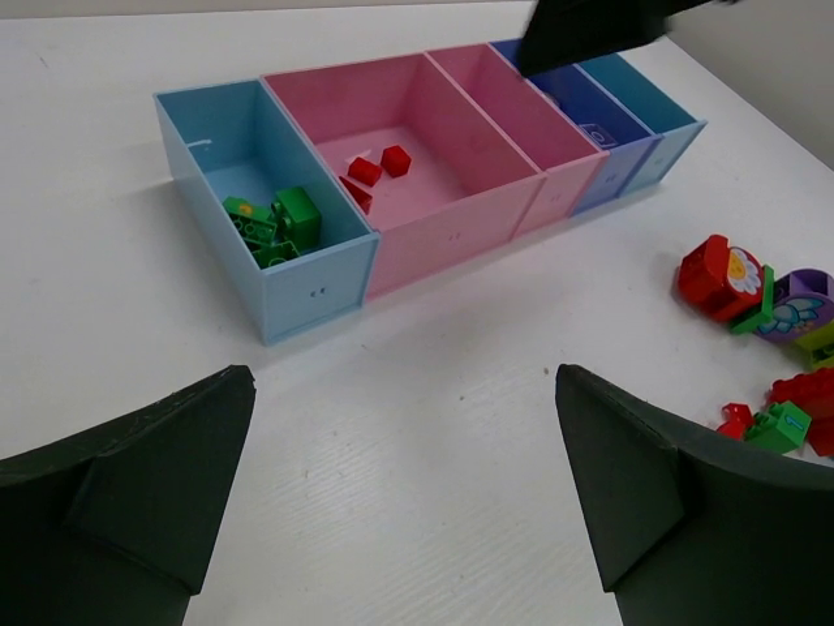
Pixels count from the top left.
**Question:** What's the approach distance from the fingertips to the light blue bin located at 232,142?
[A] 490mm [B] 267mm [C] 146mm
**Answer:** B

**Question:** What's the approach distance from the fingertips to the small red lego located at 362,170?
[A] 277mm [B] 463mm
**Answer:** A

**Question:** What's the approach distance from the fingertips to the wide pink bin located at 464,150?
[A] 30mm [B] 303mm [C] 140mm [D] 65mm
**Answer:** B

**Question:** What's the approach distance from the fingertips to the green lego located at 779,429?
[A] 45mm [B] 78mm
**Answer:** B

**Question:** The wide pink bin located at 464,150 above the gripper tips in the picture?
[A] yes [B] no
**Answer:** A

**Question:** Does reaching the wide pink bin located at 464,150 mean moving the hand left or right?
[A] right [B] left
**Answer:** A

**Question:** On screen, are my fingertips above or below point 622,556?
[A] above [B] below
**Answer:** A

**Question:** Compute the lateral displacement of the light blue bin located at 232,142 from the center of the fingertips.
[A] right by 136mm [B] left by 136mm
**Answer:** B

